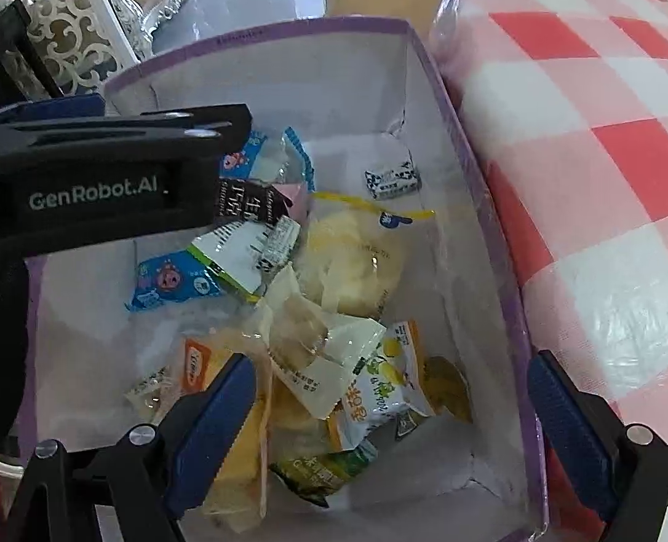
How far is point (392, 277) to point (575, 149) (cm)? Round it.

13 centimetres

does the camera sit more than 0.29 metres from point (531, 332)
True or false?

false

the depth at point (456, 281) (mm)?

221 millimetres

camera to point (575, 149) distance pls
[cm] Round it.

14 centimetres

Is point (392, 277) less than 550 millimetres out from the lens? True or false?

true

